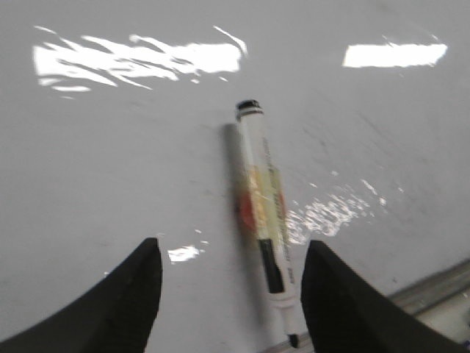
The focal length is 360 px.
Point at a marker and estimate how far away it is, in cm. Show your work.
Position in the image: (268, 209)
Endpoints: (255, 226), (284, 221)
Apparent span = √((284 - 255)² + (226 - 221)²) = 29 px
Real span ≈ 1.6 cm
Distance = focal length × real span / apparent span = 360 × 1.6 / 29 = 19.9 cm
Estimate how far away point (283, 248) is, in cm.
19.6
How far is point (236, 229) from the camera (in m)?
0.214
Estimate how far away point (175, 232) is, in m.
0.199
